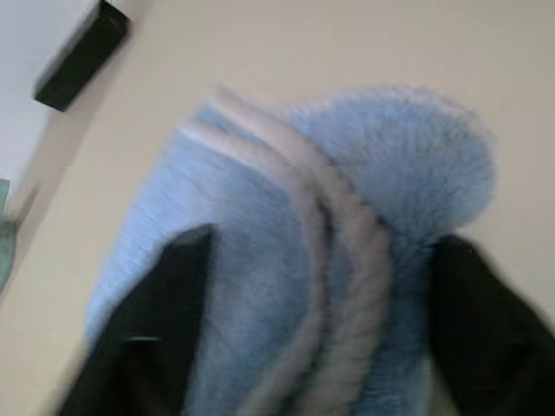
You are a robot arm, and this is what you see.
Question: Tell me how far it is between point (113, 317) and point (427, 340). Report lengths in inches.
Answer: 2.6

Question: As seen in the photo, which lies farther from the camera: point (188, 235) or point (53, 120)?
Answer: point (53, 120)

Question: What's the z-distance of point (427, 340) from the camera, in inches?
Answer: 3.0

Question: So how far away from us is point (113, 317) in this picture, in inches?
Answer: 2.6

